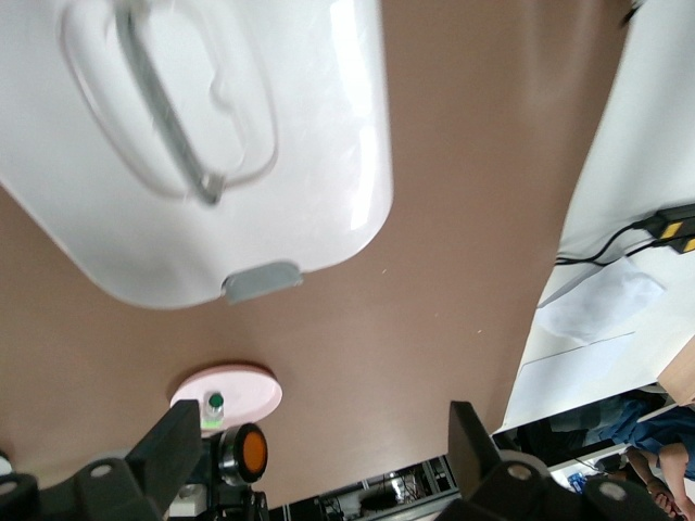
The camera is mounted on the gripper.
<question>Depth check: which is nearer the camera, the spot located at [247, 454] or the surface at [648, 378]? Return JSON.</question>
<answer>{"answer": "spot located at [247, 454]"}</answer>
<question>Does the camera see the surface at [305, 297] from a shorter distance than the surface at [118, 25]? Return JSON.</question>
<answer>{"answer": false}</answer>
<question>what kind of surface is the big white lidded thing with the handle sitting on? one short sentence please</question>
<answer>it's sitting on a smooth, plain brown surface.</answer>
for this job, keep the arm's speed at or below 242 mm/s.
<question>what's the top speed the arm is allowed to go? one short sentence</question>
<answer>the arm can go up to 242 mm/s.</answer>
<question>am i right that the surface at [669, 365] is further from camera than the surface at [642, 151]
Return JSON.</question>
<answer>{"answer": true}</answer>
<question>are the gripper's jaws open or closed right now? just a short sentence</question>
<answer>the gripper is open, with its black jaws spread well apart.</answer>
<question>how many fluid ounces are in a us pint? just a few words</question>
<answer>16 fluid ounces</answer>
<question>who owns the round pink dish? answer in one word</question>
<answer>unknown</answer>
